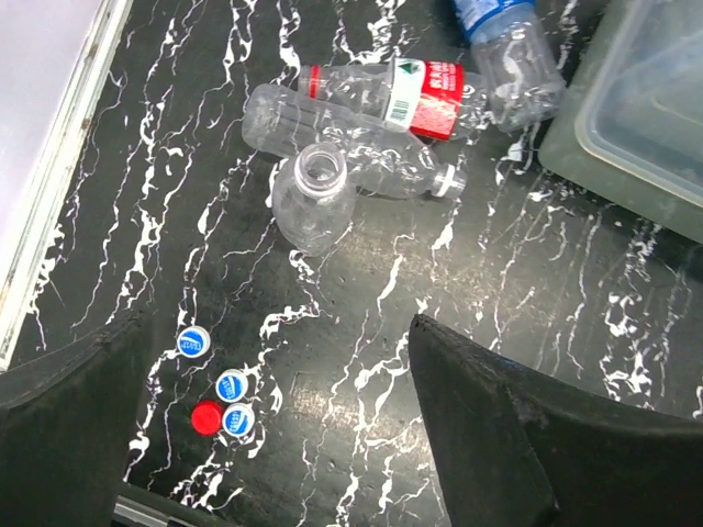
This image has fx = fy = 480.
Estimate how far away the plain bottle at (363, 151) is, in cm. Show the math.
True size ≈ 21.0 cm
Endpoints: (246, 106), (461, 189)
Size in the image = √((461 - 246)² + (189 - 106)²) = 230 px
Distance = focal length · true size / size in the image = 480 · 21.0 / 230 = 43.8 cm
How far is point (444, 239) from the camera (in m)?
0.472
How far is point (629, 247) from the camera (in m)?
0.461
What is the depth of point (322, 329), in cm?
47.9
